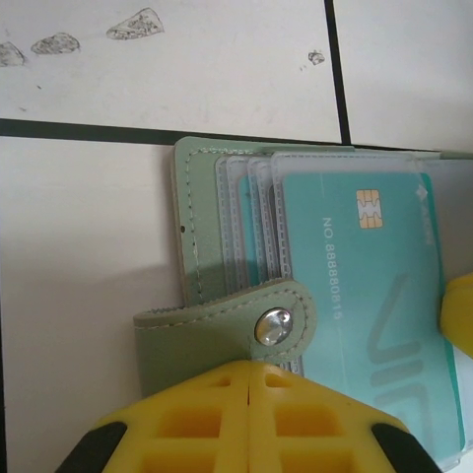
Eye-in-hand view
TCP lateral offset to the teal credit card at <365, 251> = right 3.3 cm
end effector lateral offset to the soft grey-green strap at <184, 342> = left 1.4 cm
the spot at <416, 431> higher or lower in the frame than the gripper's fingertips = lower
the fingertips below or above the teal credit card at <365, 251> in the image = below
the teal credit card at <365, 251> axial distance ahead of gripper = 2.9 cm
